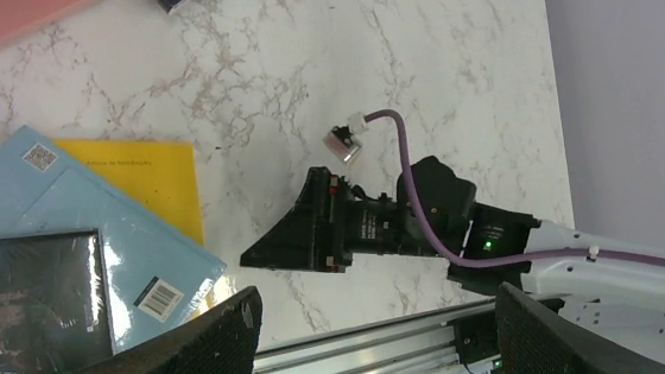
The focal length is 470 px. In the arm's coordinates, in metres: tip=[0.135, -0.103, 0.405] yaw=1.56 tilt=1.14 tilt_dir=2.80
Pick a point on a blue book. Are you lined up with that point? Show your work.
Blue book: pixel (162, 273)
Spot straight below the gripper: (163, 305)
Gap right in the image ≈ -0.003 m
Gap up in the image ≈ 0.030 m
Image right, in the arm's axes = (cos(yaw), sin(yaw)) = (cos(1.56), sin(1.56)) = (0.011, 1.000)
Image up, in the arm's axes = (-sin(yaw), cos(yaw)) = (-1.000, 0.011)
Move = gap right · image right + gap up · image up = -0.003 · (0.011, 1.000) + 0.030 · (-1.000, 0.011) = (-0.030, -0.003) m
New position = tip + move = (0.135, -0.103) + (-0.030, -0.003) = (0.105, -0.106) m
Length of the move = √((-0.030)² + (-0.003)²) = 0.030 m
Lined up (within 0.02 m)? 0.030 ≥ 0.02, so no
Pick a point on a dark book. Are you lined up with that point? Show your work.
Dark book: pixel (50, 293)
Spot straight below the gripper: (163, 305)
Gap right in the image ≈ -0.090 m
Gap up in the image ≈ 0.009 m
Image right, in the arm's axes = (cos(yaw), sin(yaw)) = (cos(1.56), sin(1.56)) = (0.011, 1.000)
Image up, in the arm's axes = (-sin(yaw), cos(yaw)) = (-1.000, 0.011)
Move = gap right · image right + gap up · image up = -0.090 · (0.011, 1.000) + 0.009 · (-1.000, 0.011) = (-0.010, -0.090) m
New position = tip + move = (0.135, -0.103) + (-0.010, -0.090) = (0.125, -0.193) m
Length of the move = √((-0.010)² + (-0.090)²) = 0.091 m
Lined up (within 0.02 m)? 0.091 ≥ 0.02, so no
